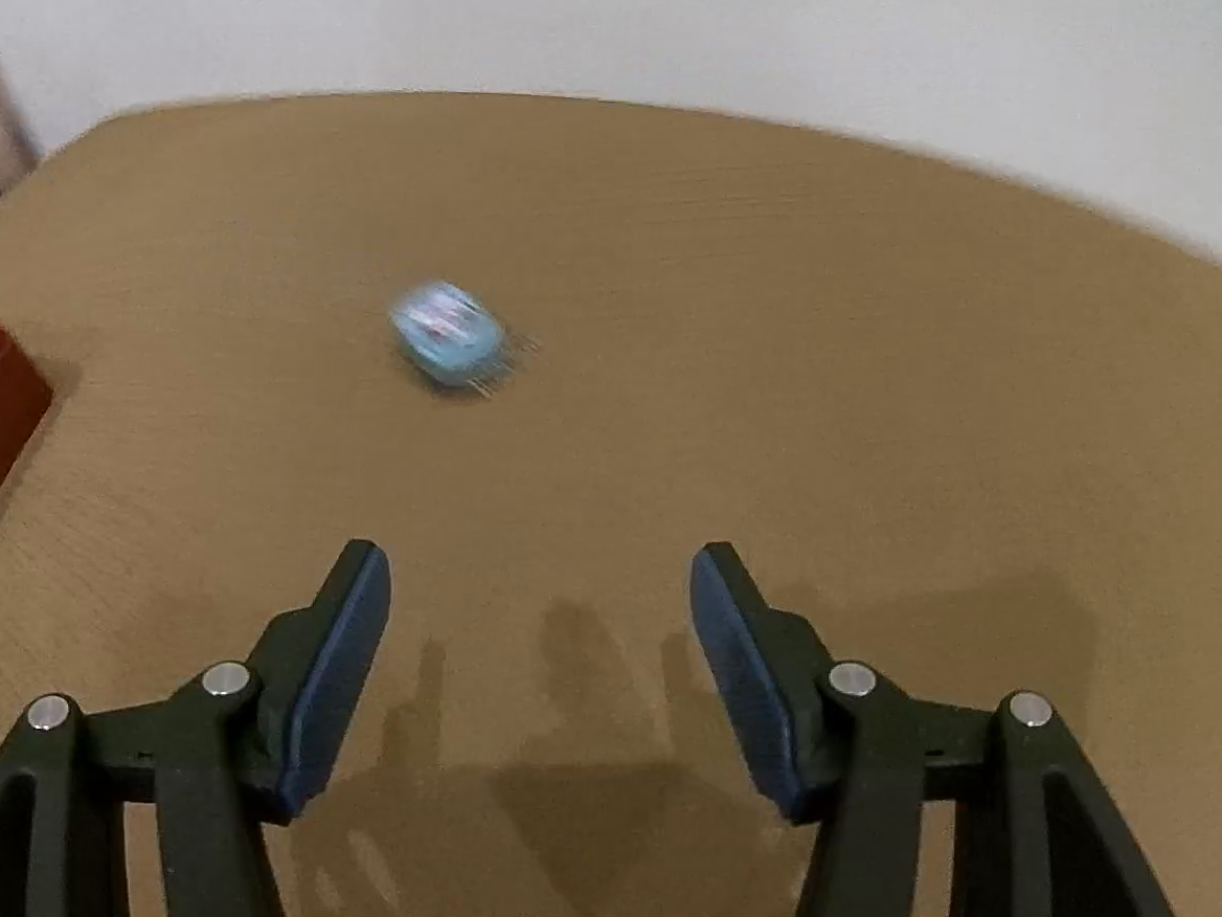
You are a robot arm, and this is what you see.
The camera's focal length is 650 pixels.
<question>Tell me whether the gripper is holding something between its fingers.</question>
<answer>No, it's empty.</answer>
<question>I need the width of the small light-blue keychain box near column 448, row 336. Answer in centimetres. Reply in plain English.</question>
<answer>Width-wise, the small light-blue keychain box near column 448, row 336 comes in at 3.1 centimeters.</answer>
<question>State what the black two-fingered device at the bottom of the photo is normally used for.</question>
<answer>It is a gripper, used for grasping and holding objects.</answer>
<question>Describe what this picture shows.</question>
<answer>A black gripper with blue pads is open over a brown surface with a small, blurry light-blue object on it, a reddish-brown object at the left edge and a pale background behind.</answer>
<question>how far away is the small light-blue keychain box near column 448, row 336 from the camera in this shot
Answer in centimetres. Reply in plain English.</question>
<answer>Relative to the camera, the small light-blue keychain box near column 448, row 336 sits at a depth of 21.5 centimeters.</answer>
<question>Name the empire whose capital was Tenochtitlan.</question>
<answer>The Aztec Empire</answer>
